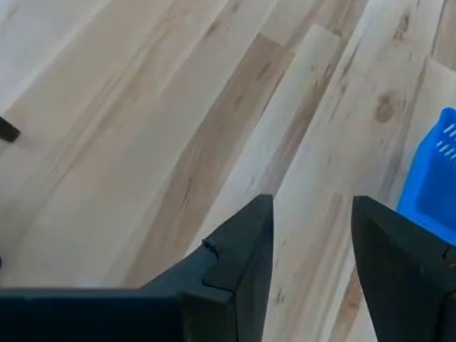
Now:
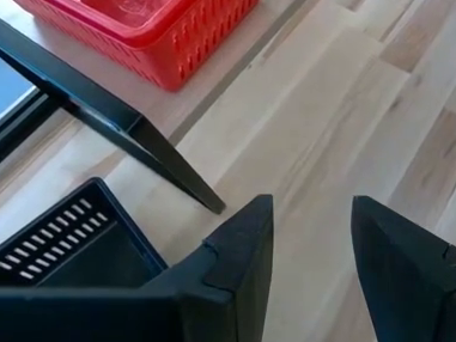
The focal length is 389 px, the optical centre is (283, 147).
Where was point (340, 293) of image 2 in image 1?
[153, 210]
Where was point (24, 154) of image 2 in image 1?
out of view
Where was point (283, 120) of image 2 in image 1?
[90, 40]
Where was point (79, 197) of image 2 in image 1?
out of view
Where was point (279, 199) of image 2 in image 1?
[86, 122]
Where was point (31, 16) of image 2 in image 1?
out of view
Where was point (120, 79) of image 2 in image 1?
out of view
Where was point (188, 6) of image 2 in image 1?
out of view
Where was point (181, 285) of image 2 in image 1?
on the gripper
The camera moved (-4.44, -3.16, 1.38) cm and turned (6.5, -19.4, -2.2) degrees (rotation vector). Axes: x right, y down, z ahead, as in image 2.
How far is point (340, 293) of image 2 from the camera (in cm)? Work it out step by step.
Same point in image 1: (153, 210)
Lens distortion: small
Without the rotation = (153, 210) rotated by (-6.5, 19.4, 2.2) degrees = (285, 250)
Shift in x = 285 - 340 = -55 px
Pixels from centre = 285 - 283 = 2 px
Depth = (focal length × move right - pixels from centre × move ahead) / shift = (389 × (-4.44) - 2 × 1.38) / (-55) = (-1727.16 - 2.76) / (-55) = -1729.92 / (-55) = 31.5 cm
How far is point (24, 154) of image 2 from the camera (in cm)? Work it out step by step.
Same point in image 1: out of view, so can't triangulate
Estimated depth ≈ 36.9 cm
